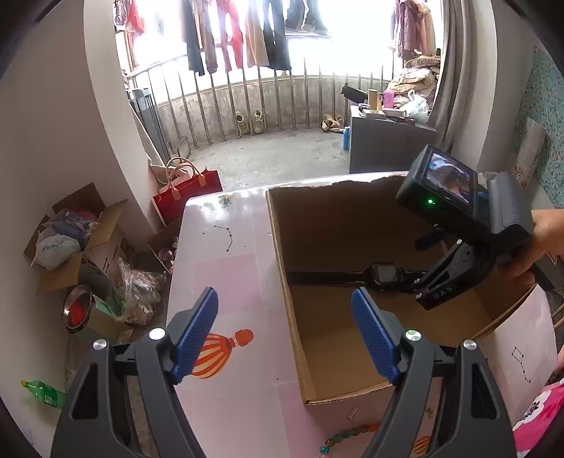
> What is the distance between the camera and the surface at [443, 274]?
[a] 3.1 centimeters
[b] 31.0 centimeters
[c] 14.4 centimeters
[d] 6.7 centimeters
[c] 14.4 centimeters
> camera to the surface at [160, 335] distance pls
[a] 1.5 centimeters
[b] 4.0 centimeters
[c] 6.6 centimeters
[d] 2.4 centimeters
[c] 6.6 centimeters
> Please give distance of the surface at [318, 208] from the surface at [204, 191].
[a] 208.3 centimeters
[b] 98.6 centimeters
[b] 98.6 centimeters
> Does the surface at [251, 157] lie farther from the camera than the surface at [361, 364]?
[a] Yes
[b] No
[a] Yes
> how far away is the surface at [315, 318] from the camera in this shot
[a] 40.9 centimeters
[b] 9.4 centimeters
[c] 15.3 centimeters
[d] 25.0 centimeters
[d] 25.0 centimeters
> Which is farther from the spot the photo was taken from, the surface at [318, 208] or the surface at [204, 191]?
[a] the surface at [318, 208]
[b] the surface at [204, 191]
[b] the surface at [204, 191]
> Estimate the distance that separates the surface at [315, 318] and the surface at [443, 274].
[a] 2.9 centimeters
[b] 9.0 centimeters
[c] 5.1 centimeters
[d] 15.8 centimeters
[d] 15.8 centimeters
